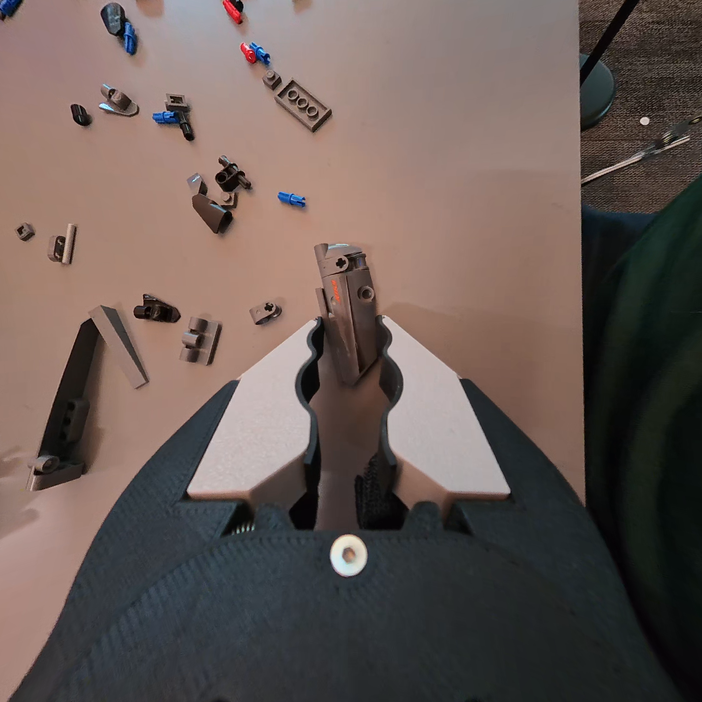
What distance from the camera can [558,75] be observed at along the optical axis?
15.8cm

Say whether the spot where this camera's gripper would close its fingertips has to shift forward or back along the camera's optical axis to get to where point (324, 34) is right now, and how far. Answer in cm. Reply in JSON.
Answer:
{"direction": "forward", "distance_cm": 2.3}

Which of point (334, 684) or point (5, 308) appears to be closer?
point (334, 684)

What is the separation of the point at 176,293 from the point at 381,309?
0.12 m

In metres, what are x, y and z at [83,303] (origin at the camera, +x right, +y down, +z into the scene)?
(-0.155, -0.028, 0.171)

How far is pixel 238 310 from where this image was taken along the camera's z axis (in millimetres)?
162

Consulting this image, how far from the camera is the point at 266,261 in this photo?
0.16 meters

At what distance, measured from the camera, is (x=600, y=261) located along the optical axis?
0.23 meters

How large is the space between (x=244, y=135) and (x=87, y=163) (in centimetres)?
10.0

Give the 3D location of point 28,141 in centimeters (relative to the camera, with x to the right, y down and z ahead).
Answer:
(-20.4, -13.2, 18.6)

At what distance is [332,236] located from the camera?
16.2 cm

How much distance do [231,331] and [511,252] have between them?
0.503 ft

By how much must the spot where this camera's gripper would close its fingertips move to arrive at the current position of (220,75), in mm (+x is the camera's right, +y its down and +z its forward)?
(-79, -151, 26)

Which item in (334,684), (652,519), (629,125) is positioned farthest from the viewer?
(629,125)

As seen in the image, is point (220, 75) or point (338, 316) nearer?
point (338, 316)

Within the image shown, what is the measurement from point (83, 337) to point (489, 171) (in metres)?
0.23

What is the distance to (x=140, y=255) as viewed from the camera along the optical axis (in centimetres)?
17.1

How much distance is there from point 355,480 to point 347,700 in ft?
0.37

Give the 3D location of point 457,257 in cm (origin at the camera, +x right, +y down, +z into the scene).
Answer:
(5.6, -4.9, 15.4)

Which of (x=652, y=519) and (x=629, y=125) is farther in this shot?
(x=629, y=125)

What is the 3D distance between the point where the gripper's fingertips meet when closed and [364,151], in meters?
0.10

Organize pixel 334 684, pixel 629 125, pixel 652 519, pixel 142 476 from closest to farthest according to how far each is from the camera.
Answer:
pixel 334 684 → pixel 142 476 → pixel 652 519 → pixel 629 125

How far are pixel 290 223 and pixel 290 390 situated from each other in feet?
0.37

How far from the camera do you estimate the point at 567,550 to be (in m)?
0.05

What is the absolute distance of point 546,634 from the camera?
0.04 m

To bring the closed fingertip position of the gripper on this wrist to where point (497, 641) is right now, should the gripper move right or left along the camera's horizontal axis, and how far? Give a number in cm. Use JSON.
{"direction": "right", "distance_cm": 2.0}

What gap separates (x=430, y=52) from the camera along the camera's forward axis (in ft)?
0.55
